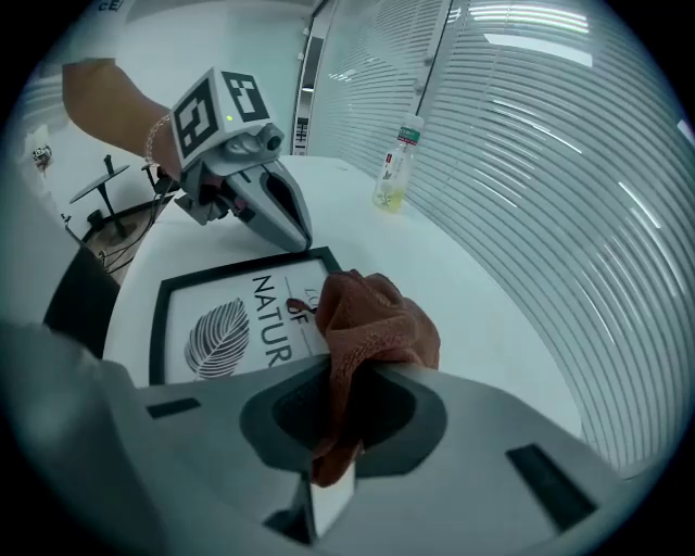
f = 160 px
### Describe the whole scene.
Seen through a fisheye lens, a gripper in the foreground holds a brown cloth over a black-framed print showing a leaf and words including "NATURE". A second, hand-held gripper with black-and-white square markers is near the far edge of the frame, and a clear bottle with some yellowish liquid stands on the white table. Glass panels with horizontal blinds line the right side, and a small round table is visible in the background on the left.

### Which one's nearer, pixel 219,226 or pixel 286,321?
pixel 286,321

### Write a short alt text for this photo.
A gripper holds a brown cloth over a framed leaf print on a white table while a second gripper reaches in from the other side.

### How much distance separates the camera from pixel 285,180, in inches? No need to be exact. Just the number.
7

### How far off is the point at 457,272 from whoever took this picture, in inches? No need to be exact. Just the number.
10

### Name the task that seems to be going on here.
Wiping a picture frame with a cloth

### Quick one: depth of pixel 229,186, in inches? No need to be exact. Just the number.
5

